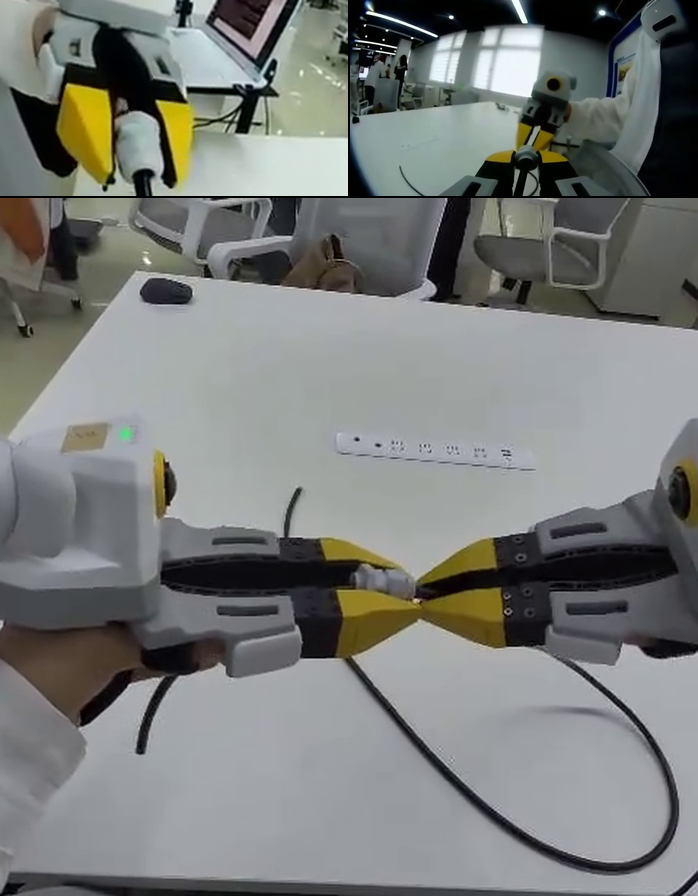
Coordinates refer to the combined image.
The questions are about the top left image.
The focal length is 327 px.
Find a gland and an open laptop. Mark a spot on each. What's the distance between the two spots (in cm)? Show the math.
Gland: pixel (135, 144), depth: about 13.6 cm
Open laptop: pixel (254, 3), depth: about 67.2 cm
Offset in the image plane: about 27.4 cm
Depth offset = 67.2 - 13.6 = 53.6 cm
Total distance = sqrt(offset in the image plane^2 + depth offset^2) = sqrt(27.4^2 + 53.6^2) = 60.2 cm
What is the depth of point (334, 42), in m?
4.12
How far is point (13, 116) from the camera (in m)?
0.35
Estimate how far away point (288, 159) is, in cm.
60.6
